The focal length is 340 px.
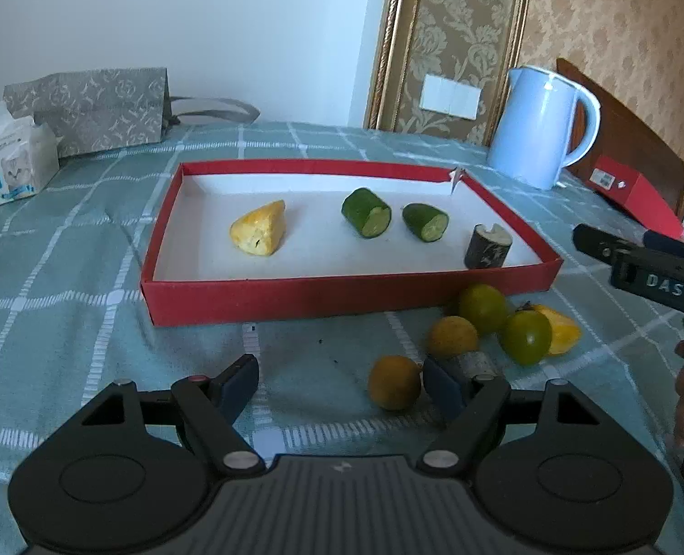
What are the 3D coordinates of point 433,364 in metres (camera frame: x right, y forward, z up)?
(0.035, 0.125, -0.034)

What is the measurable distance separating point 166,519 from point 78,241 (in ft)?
0.894

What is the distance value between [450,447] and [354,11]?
0.855 m

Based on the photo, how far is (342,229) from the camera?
28.7 centimetres

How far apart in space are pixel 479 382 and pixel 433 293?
0.120 m

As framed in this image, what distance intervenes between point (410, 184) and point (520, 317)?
226 mm

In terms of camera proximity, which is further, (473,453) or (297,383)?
(297,383)

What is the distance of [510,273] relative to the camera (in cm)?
22.5

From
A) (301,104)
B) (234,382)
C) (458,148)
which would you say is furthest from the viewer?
(301,104)

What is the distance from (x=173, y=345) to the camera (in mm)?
166

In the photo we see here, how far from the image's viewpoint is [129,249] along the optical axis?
224 millimetres

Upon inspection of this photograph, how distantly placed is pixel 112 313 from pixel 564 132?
2.361ft

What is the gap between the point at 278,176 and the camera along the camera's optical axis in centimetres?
32.4

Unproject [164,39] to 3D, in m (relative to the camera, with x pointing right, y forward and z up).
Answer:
(-0.384, 0.528, 0.516)

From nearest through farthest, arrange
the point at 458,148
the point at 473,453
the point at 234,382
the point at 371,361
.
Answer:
the point at 473,453
the point at 234,382
the point at 371,361
the point at 458,148

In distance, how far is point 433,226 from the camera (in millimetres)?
283

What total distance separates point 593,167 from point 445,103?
44.0 centimetres

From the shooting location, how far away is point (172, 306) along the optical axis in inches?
6.47

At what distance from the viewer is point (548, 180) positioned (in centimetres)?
55.4

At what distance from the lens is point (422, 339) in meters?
0.201

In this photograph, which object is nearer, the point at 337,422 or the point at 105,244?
the point at 337,422

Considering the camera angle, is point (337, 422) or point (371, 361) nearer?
point (337, 422)

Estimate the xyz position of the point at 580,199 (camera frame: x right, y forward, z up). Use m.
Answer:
(0.513, 0.587, 0.168)
